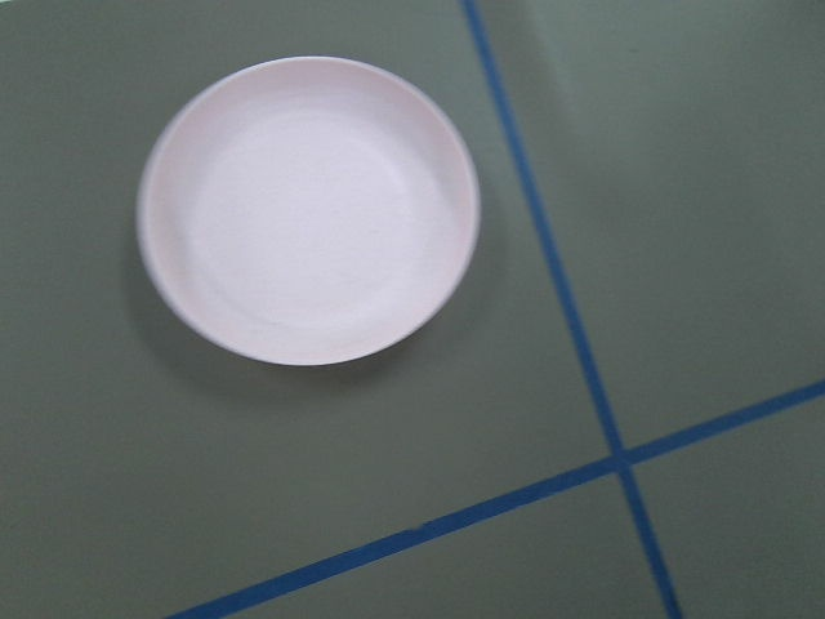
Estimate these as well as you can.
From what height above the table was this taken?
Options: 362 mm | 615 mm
362 mm
